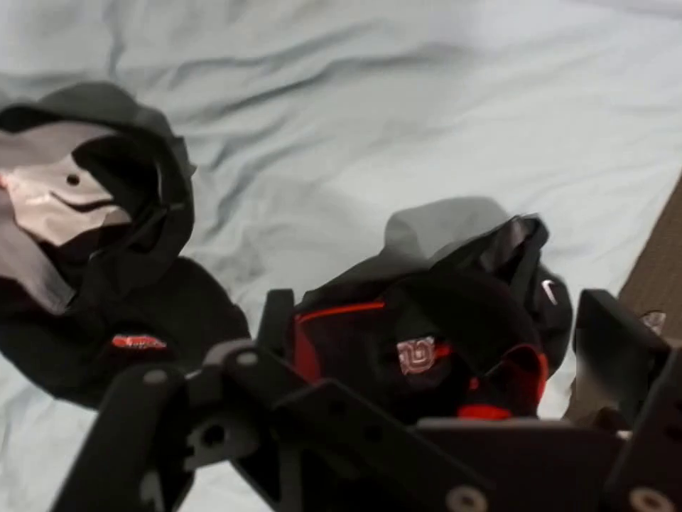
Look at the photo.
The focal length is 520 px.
Operator: Let me check the distance from pixel [613, 218] to pixel [388, 153].
Options: 236 mm | 118 mm
Robot: 236 mm
Operator: Let me check the distance from pixel [324, 394] to pixel [554, 113].
Options: 436 mm | 211 mm
Robot: 436 mm
Operator: Let me check the distance from pixel [325, 46] to pixel [669, 164].
Options: 337 mm | 1250 mm | 175 mm | 649 mm
Robot: 337 mm
Operator: how about pixel [325, 46], is it farther than 200 mm from the camera
Options: Yes | No
Robot: Yes
Operator: Could you check if pixel [613, 218] is closer to the camera than 300 mm?
Options: No | Yes
Robot: No
Operator: Please tell me the depth of pixel [554, 113] as seen from the camera.
Options: 458 mm | 253 mm
Robot: 458 mm
Operator: Hey, which is nearer the camera, pixel [669, 164] or pixel [8, 479]?
Options: pixel [669, 164] | pixel [8, 479]
Robot: pixel [669, 164]
